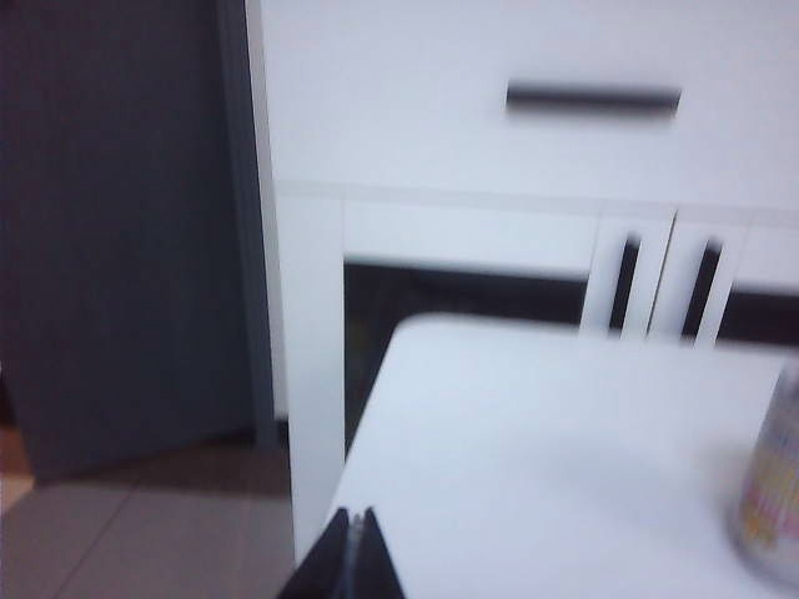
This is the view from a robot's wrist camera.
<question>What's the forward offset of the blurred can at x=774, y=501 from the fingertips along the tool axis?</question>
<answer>142 millimeters</answer>
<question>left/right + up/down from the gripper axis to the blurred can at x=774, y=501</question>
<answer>right 195 millimeters / down 152 millimeters</answer>
